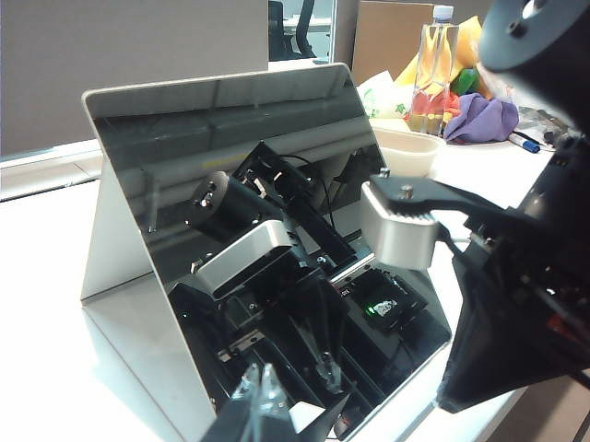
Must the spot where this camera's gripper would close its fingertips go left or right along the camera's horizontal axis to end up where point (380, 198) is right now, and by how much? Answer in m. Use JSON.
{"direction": "right", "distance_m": 0.044}

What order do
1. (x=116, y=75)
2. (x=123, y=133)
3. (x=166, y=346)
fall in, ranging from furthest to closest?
(x=116, y=75), (x=166, y=346), (x=123, y=133)

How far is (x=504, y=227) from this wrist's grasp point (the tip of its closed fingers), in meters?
0.134

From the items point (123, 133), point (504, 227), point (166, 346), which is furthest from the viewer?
point (166, 346)

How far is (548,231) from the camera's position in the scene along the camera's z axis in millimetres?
187

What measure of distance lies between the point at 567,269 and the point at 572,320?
0.072 ft

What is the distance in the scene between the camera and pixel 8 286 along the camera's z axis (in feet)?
1.198

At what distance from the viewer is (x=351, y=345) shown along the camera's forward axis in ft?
1.014

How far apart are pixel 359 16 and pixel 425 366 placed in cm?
86.1

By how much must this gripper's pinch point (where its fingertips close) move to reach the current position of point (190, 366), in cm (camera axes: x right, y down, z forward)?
(-7.0, 6.5, 20.3)

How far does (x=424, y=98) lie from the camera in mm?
768

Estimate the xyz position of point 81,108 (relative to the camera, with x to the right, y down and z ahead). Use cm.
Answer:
(-34.5, -17.8, 65.6)

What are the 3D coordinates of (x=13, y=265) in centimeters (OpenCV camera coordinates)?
(-27.1, 4.1, 39.3)

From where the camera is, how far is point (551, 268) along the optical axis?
0.183 metres

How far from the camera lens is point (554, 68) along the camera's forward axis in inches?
6.32

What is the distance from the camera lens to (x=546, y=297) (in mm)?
182

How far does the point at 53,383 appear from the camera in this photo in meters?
0.280

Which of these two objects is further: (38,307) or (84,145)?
(84,145)

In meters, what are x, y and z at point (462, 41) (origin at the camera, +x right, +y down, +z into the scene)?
(0.308, -0.349, 0.813)

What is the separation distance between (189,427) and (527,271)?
0.690 feet

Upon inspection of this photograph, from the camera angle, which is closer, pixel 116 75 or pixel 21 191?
pixel 21 191

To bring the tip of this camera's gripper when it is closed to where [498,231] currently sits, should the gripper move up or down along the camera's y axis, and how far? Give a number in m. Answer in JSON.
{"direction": "up", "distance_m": 0.034}

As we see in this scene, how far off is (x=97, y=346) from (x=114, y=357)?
19 mm

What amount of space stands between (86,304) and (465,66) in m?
0.794

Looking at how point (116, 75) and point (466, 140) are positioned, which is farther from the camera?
point (466, 140)

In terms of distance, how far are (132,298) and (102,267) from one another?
4.0 centimetres

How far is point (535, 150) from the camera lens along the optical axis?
2.570 ft
